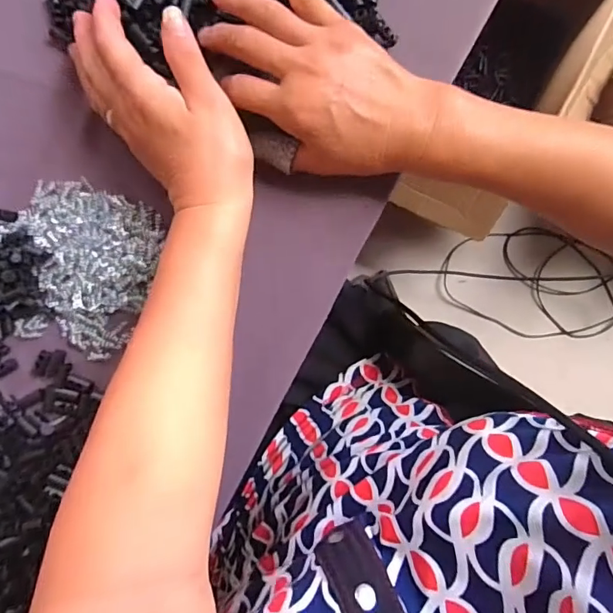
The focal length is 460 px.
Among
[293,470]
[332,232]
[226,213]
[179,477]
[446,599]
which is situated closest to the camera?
[446,599]

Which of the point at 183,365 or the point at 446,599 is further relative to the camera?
the point at 183,365

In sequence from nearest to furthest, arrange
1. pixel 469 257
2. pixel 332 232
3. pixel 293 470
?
pixel 332 232, pixel 293 470, pixel 469 257

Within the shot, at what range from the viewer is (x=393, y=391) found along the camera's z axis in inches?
16.54

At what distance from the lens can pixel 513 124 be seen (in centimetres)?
26.5

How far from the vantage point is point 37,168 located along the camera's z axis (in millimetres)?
360

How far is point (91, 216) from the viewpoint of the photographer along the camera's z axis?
1.137ft

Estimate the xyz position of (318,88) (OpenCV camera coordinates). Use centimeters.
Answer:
(0.8, -13.1, 26.8)

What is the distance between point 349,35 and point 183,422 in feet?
0.819

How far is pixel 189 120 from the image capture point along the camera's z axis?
0.271m

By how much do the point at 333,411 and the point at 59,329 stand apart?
231mm

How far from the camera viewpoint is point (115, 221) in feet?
1.134

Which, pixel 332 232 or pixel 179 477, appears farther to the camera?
pixel 332 232

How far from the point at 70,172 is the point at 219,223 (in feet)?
0.503

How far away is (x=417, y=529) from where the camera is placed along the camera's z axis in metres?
0.243

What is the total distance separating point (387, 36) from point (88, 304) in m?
0.290

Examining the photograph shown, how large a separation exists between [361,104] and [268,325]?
164 millimetres

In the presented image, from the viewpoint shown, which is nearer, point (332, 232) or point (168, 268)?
point (168, 268)

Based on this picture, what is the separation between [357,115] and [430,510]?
0.740 feet

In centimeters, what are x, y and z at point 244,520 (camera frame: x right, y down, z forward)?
(-5.2, 19.0, 43.5)

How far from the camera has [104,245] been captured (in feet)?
1.134

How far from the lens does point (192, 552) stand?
0.840 feet

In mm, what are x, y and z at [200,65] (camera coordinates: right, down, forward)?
(-62, -146, 276)
